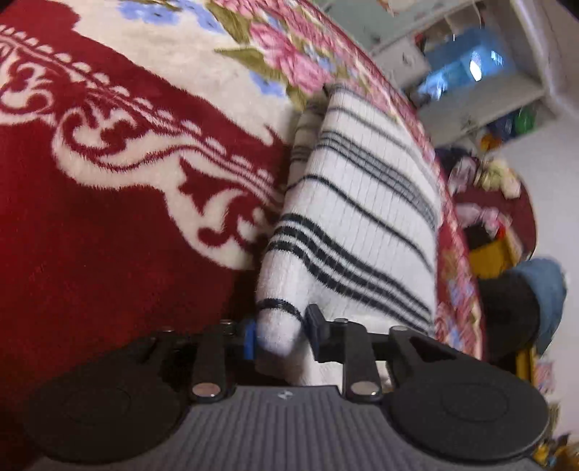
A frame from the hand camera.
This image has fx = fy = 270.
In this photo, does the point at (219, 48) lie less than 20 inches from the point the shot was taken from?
Yep.
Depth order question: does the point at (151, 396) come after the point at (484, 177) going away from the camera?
Nope.
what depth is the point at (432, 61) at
95.5 inches.
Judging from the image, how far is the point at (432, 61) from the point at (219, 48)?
141.5 inches.
